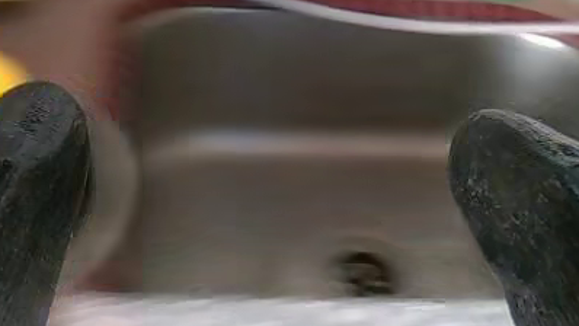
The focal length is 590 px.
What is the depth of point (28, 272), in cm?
7.5
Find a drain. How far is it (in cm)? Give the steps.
Pixel: (362, 275)
Edges: (335, 273), (390, 273)
Span in pixels = 390 − 335 = 55 px
Actual span ≈ 4.7 cm
Depth = focal length × actual span ÷ span in pixels = 590 × 4.7 ÷ 55 = 50.4 cm
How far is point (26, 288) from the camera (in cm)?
7.5
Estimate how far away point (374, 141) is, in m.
0.565
